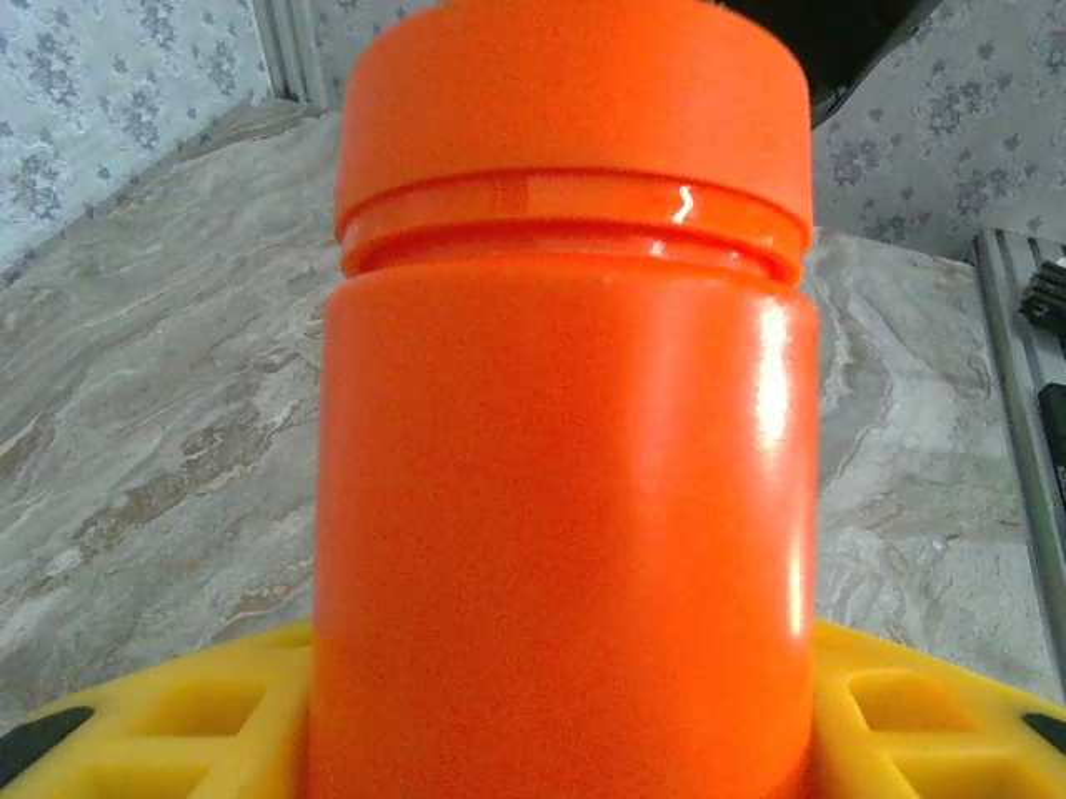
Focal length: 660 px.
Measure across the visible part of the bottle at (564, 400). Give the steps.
Real size ≈ 4.6 cm
Edges: (324, 395), (819, 406)
Apparent size = √((819 − 324)² + (406 − 395)²) = 495 px
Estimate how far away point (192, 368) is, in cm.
42.9
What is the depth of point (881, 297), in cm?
53.6
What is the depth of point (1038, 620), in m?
0.359
